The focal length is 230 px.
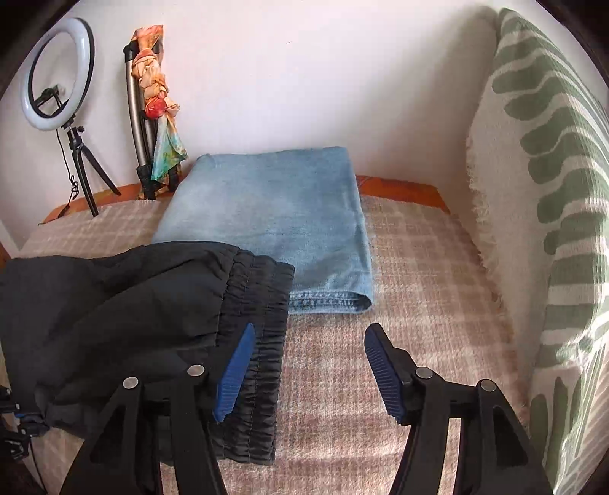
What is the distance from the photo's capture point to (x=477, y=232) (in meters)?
0.269

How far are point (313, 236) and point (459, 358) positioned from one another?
0.642 feet

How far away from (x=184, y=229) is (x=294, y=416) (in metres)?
0.216

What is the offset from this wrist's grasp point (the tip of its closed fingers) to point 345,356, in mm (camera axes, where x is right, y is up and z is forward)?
(32, -44, 61)

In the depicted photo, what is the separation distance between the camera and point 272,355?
142mm

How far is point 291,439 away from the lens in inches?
5.64

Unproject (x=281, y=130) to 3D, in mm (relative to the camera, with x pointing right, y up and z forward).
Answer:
(-41, 214, 334)

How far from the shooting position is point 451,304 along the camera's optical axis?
223mm

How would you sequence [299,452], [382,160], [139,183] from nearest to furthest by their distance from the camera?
[299,452] < [382,160] < [139,183]

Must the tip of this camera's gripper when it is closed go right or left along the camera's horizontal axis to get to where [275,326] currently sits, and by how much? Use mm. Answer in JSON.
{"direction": "left", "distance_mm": 23}

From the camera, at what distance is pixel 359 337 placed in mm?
201

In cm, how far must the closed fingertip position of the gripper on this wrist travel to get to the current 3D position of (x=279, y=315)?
3.7

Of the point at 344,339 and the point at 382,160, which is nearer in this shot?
the point at 344,339

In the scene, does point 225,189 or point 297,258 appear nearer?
point 297,258

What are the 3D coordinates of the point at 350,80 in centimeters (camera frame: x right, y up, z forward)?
(6.3, 26.7, 26.4)

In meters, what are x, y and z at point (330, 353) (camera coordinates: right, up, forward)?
(0.020, -0.078, 0.192)

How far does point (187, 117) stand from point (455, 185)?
19.57 inches

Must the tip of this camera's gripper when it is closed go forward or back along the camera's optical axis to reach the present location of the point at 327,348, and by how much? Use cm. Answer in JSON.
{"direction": "forward", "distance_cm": 6.6}

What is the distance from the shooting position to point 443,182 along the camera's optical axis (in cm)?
37.6

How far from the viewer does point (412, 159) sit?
1.166 ft

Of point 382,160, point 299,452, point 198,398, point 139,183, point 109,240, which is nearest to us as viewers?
point 198,398

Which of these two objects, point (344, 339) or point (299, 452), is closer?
point (299, 452)

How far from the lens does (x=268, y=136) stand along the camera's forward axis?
0.342m

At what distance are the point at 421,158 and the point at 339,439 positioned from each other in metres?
0.421

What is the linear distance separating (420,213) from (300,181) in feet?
0.609

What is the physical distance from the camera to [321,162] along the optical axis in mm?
303

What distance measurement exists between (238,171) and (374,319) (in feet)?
0.865
